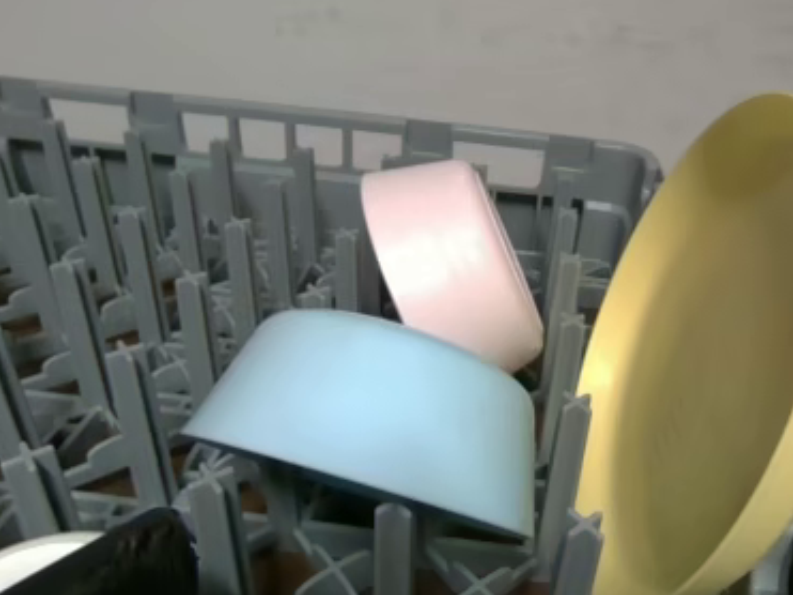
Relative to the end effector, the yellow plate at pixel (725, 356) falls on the right.
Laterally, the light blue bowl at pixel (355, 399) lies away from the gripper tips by 35 millimeters left.
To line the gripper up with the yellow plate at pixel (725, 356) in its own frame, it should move 89 millimeters right and 58 millimeters down.
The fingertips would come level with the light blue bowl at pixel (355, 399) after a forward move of 88 millimeters.
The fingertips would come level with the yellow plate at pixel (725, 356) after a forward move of 151 millimeters.
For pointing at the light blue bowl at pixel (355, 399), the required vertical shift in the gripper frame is down.
